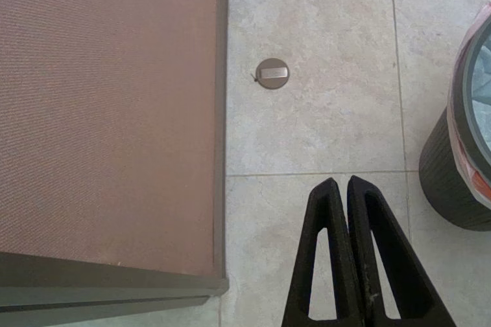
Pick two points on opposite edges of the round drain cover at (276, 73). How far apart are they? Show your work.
True size ~ 5.7 cm
Endpoints: (255, 73), (288, 73)
Apparent size = 288 - 255 = 33 px
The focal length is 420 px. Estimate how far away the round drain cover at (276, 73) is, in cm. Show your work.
Distance from the camera = focal length * true size / apparent size = 420 * 5.7 / 33 = 72.5 cm
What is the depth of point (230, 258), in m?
0.676
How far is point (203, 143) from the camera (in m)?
0.594
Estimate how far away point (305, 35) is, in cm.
74.1
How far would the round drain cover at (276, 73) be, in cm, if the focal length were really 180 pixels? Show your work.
Distance from the camera = focal length * true size / apparent size = 180 * 5.7 / 33 = 31.1 cm
